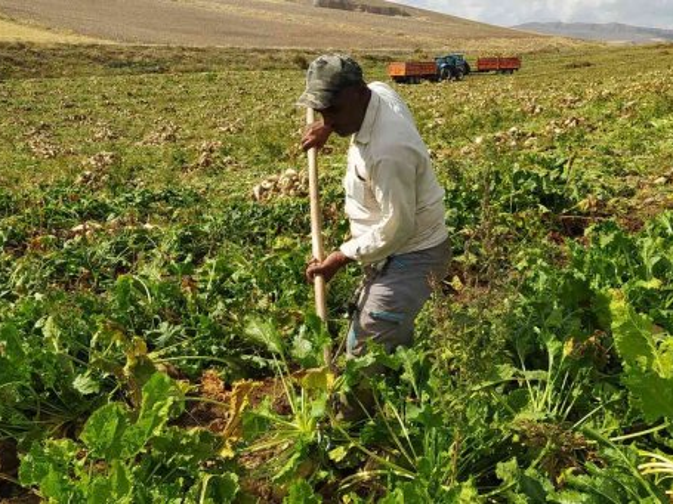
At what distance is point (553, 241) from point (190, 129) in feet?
37.8

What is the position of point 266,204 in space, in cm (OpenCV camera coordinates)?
(-78, -53, 768)

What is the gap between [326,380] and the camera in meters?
3.31

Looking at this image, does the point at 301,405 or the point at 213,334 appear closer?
the point at 301,405

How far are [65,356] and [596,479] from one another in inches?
113

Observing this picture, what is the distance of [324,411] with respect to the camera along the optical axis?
10.7 ft

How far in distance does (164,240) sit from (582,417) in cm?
441

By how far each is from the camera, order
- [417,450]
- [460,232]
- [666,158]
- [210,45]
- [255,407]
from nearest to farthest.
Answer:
[417,450] < [255,407] < [460,232] < [666,158] < [210,45]

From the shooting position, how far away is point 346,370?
331cm

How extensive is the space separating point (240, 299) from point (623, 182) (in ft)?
16.3

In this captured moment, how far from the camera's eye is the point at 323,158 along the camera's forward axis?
1097 centimetres

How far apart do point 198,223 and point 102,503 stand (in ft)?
15.3

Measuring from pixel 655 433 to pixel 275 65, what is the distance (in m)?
38.1

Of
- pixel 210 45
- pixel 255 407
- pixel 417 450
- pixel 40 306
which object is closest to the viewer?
pixel 417 450

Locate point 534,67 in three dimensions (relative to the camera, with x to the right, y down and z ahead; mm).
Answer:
(10919, -10196, 38221)

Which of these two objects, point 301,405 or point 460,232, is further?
point 460,232

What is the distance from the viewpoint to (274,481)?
9.95 feet

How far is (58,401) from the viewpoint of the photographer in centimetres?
401

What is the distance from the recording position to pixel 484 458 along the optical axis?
311 cm

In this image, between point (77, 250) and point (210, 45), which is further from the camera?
point (210, 45)

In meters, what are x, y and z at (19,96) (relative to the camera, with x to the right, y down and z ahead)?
(-10.35, -5.08, 22.42)

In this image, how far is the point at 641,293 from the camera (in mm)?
3974

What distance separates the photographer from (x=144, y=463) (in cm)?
313
